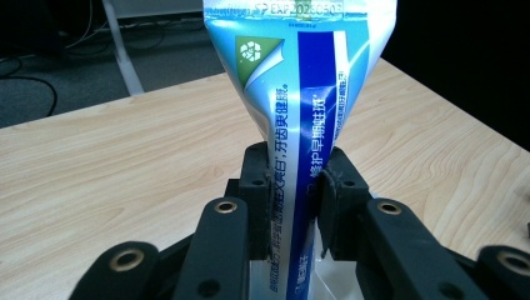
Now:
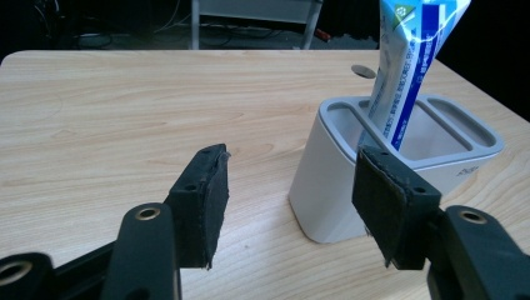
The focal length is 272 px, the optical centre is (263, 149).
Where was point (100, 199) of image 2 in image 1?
out of view
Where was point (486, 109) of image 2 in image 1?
[428, 109]
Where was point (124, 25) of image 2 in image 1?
[30, 45]
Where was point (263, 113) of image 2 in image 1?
[151, 198]
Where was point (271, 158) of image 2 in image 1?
hidden
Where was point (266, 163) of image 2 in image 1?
hidden
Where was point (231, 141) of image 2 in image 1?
hidden
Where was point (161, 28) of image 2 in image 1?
[80, 39]
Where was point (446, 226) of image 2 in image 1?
on the gripper
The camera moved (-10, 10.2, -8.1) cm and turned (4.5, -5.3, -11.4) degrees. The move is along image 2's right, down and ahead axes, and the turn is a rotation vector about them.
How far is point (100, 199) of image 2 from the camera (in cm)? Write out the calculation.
In image 1: out of view, so can't triangulate
Depth ≈ 24.1 cm
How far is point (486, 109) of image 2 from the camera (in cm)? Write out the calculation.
In image 1: (428, 109)
Lens distortion: small
Without the rotation = (428, 109) rotated by (-4.5, 5.3, 11.4) degrees = (467, 167)
Shift in y = 167 - 109 = 58 px
Pixels from centre = 167 - 149 = 18 px
Depth = (focal length · move down - pixels from centre · move ahead) / shift = (272 · 10.2 - 18 · (-8.1)) / 58 = (2774.4 - (-145.8)) / 58 = 2920.2 / 58 = 50.3 cm
